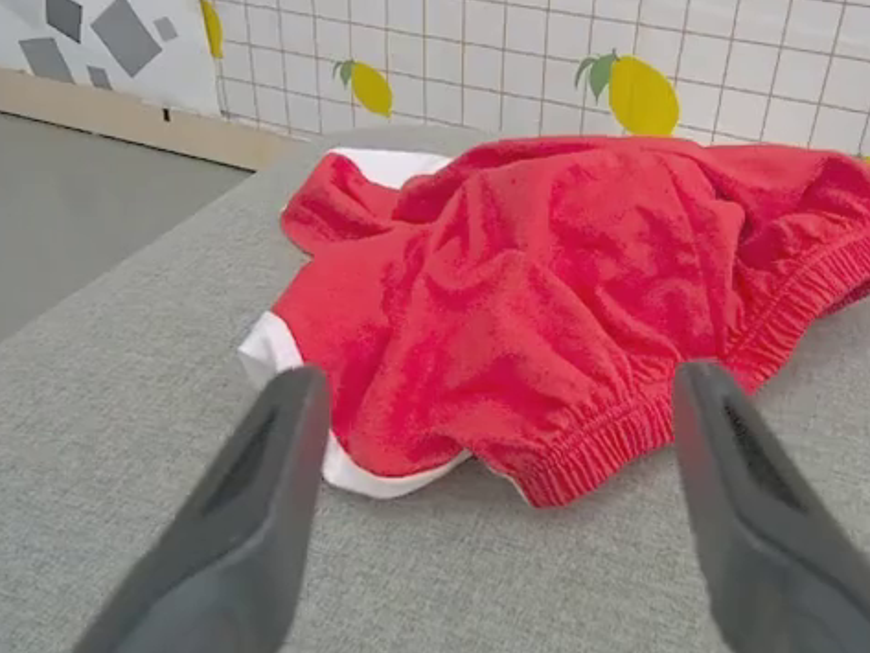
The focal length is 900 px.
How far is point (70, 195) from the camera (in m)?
1.247
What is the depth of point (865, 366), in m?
0.325
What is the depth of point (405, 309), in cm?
28.6
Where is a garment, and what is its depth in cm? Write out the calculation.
Location: (530, 273)
Edges: (258, 321), (810, 321)
Size in the image = 810 - 258 = 552 px
Actual size ≈ 17.8 cm
Distance = focal length · actual size / size in the image = 900 · 17.8 / 552 = 29.0 cm
